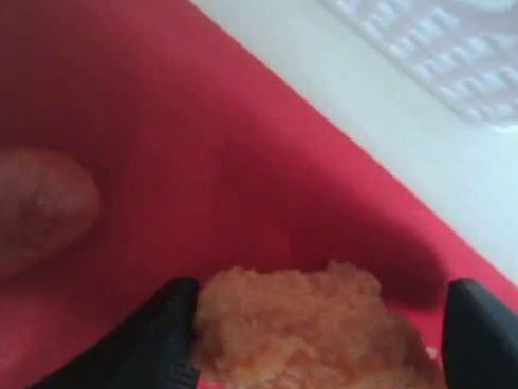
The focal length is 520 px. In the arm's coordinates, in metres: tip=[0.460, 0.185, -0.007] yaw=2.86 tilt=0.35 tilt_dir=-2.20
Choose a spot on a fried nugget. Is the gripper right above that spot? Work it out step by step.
Fried nugget: pixel (312, 346)
Spot straight below the gripper: (327, 318)
Gap right in the image ≈ -0.006 m
Gap up in the image ≈ -0.002 m
Image right, in the arm's axes = (cos(yaw), sin(yaw)) = (cos(2.86), sin(2.86)) = (-0.961, 0.278)
Image up, in the arm's axes = (-sin(yaw), cos(yaw)) = (-0.278, -0.961)
Move = gap right · image right + gap up · image up = -0.006 · (-0.961, 0.278) + (-0.002) · (-0.278, -0.961) = (0.006, 0.000) m
New position = tip + move = (0.460, 0.185) + (0.006, 0.000) = (0.466, 0.185) m
Distance to move = √(0.006² + 0.000²) = 0.006 m
Lined up (within 0.02 m)? 0.006 < 0.02, so yes
